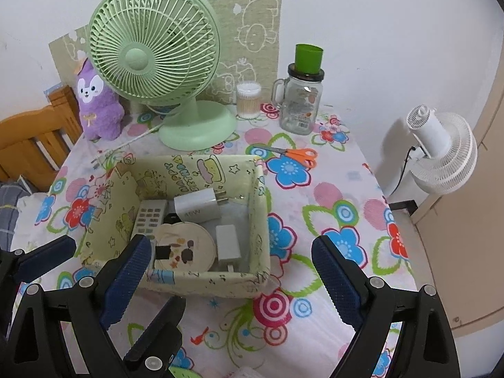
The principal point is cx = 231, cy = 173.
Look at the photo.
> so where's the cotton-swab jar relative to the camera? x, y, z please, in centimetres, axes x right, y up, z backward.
3.8, 18.5, -43.0
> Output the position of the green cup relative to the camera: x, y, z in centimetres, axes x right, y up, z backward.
13.6, 21.4, -31.2
